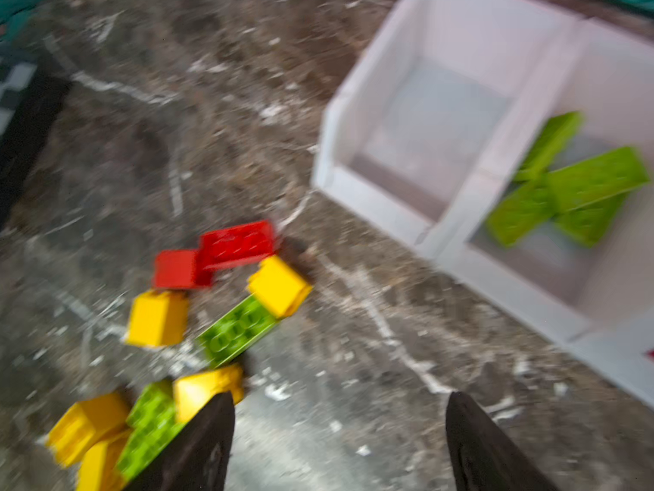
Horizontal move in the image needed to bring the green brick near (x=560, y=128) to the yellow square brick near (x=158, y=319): left.
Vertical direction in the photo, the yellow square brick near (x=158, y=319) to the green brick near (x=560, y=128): up.
